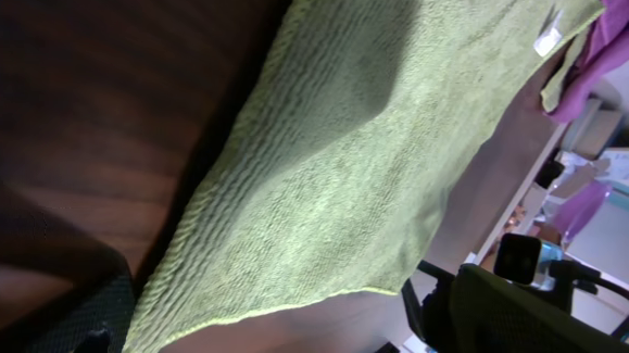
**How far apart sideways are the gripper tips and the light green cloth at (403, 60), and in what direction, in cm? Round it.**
About 5 centimetres right, I think.

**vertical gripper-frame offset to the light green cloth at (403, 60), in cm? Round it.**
Approximately 5 centimetres up.

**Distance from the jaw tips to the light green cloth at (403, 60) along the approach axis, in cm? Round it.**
7 centimetres in the pointing direction.

